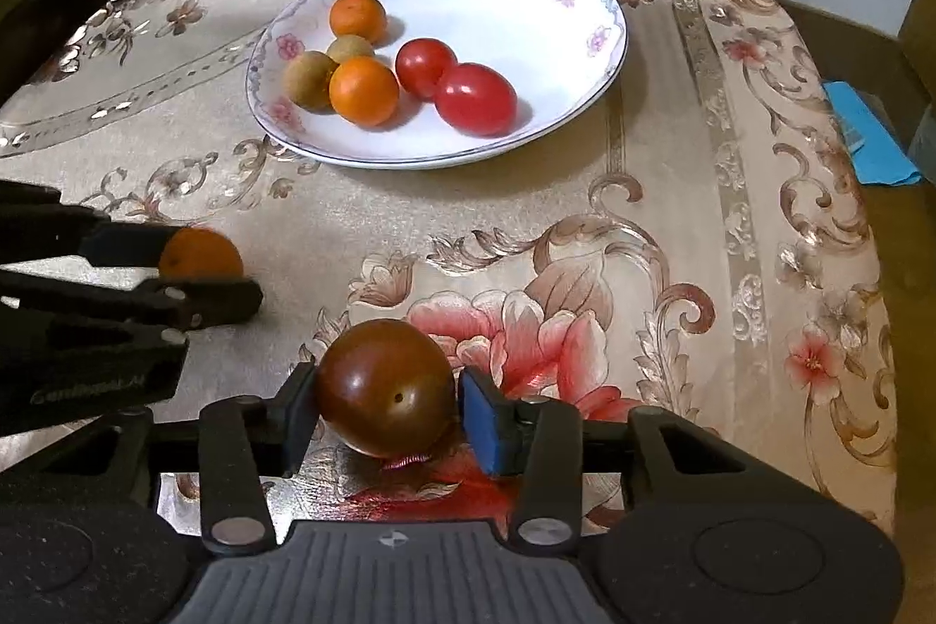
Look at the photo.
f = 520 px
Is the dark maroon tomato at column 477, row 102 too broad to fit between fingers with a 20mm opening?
Yep
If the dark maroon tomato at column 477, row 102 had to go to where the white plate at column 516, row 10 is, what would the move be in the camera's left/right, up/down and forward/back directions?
Right: 34mm, then up: 73mm, then forward: 59mm
